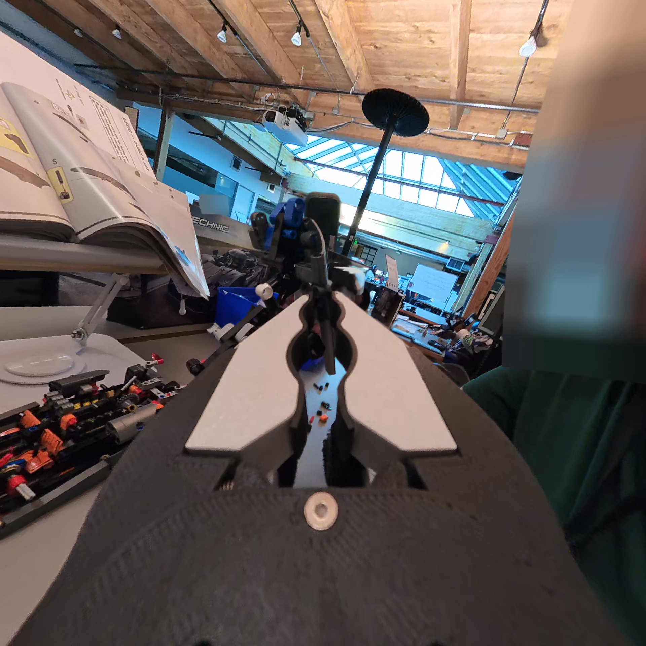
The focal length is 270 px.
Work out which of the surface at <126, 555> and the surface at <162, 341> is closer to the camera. the surface at <126, 555>
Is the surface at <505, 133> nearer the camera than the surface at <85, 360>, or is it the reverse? the surface at <85, 360>
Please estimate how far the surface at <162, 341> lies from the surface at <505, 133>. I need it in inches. about 181.7 inches
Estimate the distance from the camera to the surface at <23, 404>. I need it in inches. about 11.4 inches
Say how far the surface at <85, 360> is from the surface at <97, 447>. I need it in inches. about 7.7 inches
